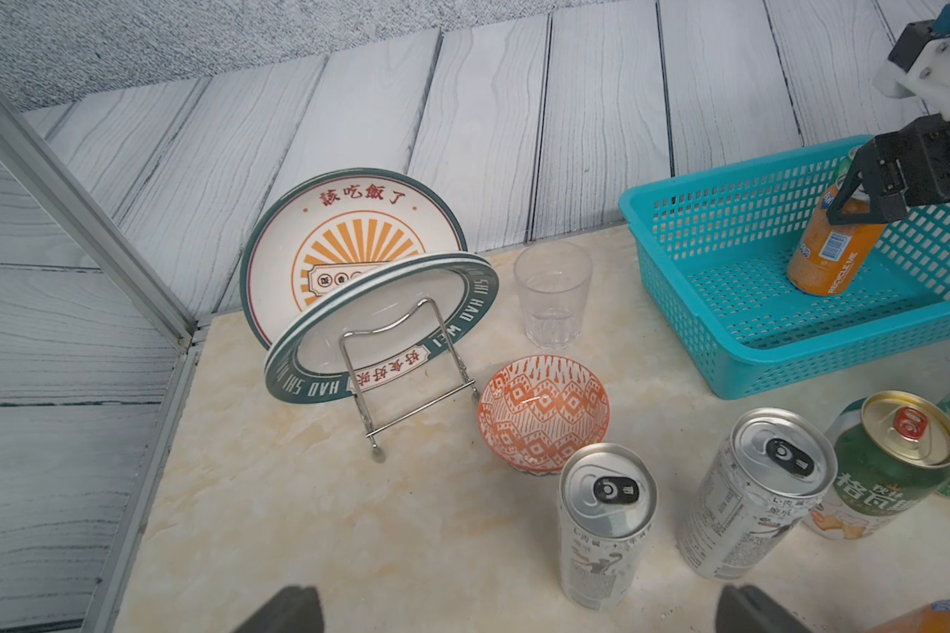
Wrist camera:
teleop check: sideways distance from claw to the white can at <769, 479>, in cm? 14.3 centimeters right
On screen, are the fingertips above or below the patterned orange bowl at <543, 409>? below
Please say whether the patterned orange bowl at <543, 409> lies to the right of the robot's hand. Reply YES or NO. YES
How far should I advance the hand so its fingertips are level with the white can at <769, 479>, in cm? 11.7 centimeters
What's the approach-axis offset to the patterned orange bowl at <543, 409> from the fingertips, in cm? 29.1 centimeters
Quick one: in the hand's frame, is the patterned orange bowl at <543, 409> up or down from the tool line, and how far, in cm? 14.9 centimeters down
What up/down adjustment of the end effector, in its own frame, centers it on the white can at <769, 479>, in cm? 7.4 centimeters down
